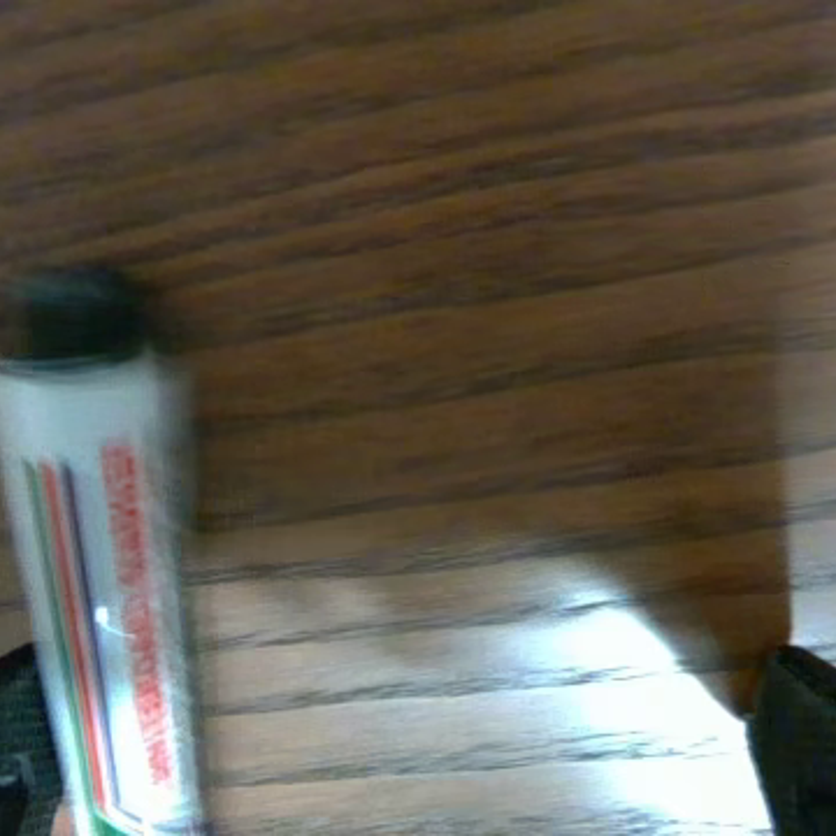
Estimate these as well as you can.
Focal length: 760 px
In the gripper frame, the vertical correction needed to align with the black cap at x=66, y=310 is 2 inches up.
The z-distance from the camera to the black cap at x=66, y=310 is 3 inches.
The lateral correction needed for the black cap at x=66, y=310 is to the left.
